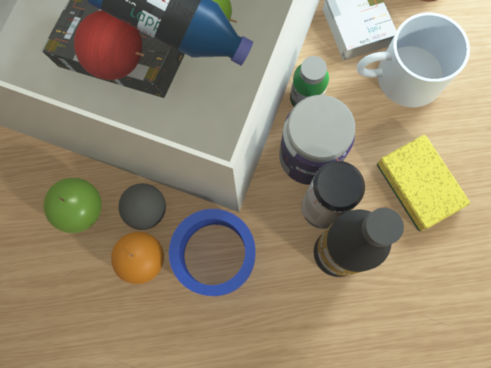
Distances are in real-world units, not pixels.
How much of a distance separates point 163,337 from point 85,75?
358mm

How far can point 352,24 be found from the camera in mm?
669

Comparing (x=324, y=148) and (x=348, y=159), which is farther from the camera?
(x=348, y=159)

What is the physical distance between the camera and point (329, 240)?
503mm

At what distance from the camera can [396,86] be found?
641mm

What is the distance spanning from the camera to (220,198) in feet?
1.970

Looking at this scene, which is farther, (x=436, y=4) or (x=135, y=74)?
(x=436, y=4)

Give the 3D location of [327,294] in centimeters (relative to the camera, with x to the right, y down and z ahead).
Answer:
(10.0, 13.4, 62.2)

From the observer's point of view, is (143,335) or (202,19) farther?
(143,335)

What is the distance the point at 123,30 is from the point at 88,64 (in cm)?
5.4

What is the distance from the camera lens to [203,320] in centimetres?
61.7

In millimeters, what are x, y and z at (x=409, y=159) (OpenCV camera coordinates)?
(202, -30, 630)

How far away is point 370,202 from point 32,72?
480 mm

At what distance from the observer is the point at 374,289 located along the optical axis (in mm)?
623

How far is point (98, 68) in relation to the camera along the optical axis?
0.563m

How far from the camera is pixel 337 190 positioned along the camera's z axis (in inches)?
20.24

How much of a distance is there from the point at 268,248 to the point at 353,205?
15.8 centimetres
